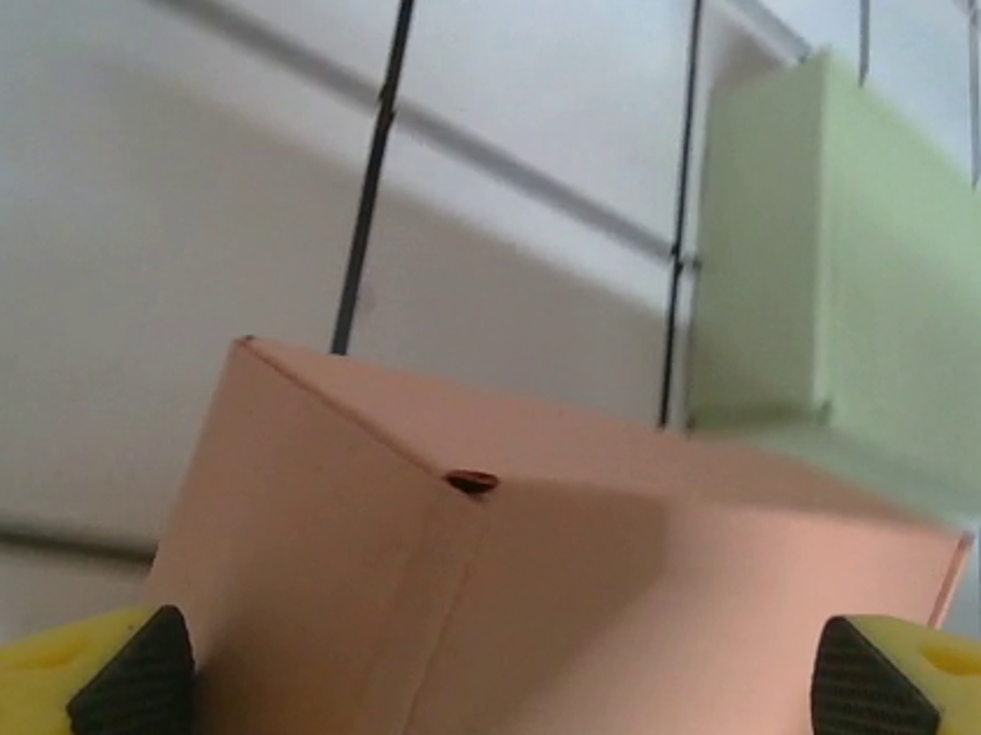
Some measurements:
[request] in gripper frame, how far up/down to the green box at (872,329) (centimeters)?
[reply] 3.7 centimeters down.
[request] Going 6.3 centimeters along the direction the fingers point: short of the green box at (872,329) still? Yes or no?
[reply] yes
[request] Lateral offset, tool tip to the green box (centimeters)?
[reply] 9.8 centimeters right.
